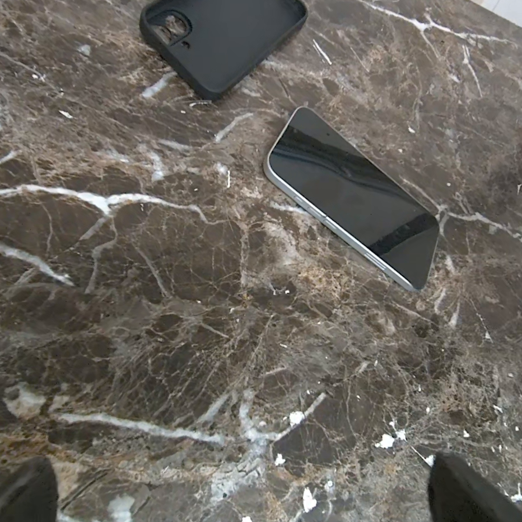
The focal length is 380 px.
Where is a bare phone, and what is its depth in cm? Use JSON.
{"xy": [317, 166], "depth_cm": 27.3}
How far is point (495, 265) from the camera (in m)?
0.325
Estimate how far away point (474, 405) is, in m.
0.266
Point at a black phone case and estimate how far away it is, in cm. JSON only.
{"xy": [238, 7], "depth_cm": 30.5}
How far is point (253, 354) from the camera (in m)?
0.217
